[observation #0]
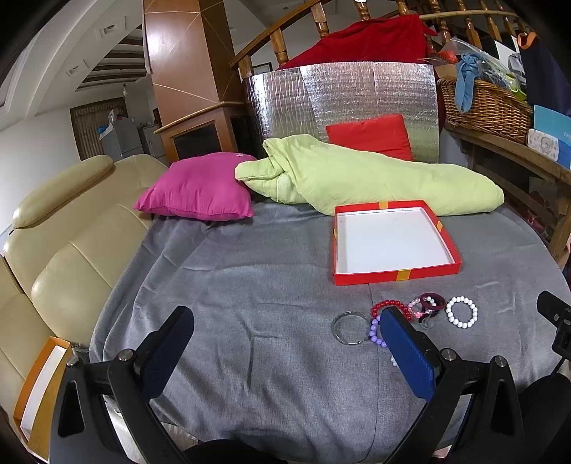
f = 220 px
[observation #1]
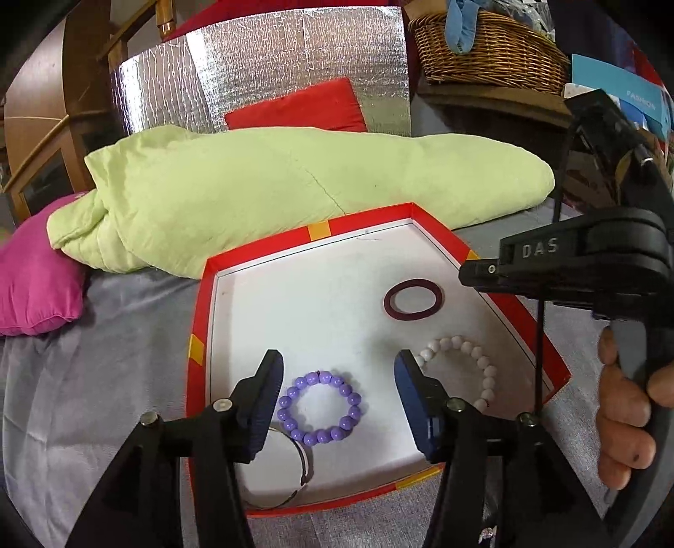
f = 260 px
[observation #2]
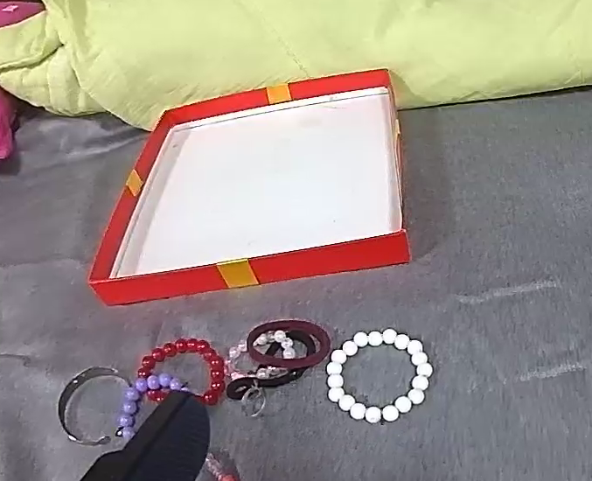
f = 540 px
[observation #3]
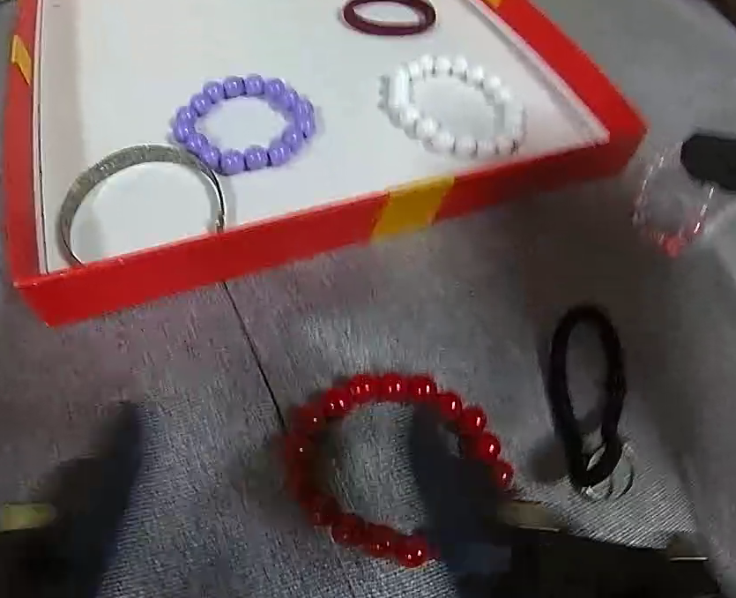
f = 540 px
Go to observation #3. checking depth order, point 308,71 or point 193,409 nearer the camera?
point 193,409
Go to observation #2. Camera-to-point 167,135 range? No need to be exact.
24 inches
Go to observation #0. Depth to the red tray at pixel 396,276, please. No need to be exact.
15 inches
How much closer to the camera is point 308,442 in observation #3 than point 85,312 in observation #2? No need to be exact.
11 inches
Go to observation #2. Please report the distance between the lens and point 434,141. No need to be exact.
20 inches
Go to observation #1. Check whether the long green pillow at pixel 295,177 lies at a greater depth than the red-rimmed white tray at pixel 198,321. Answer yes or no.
yes
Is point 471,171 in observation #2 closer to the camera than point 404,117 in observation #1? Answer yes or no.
yes
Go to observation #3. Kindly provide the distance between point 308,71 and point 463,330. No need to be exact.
6 inches
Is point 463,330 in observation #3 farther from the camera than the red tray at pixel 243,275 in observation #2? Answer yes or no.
no
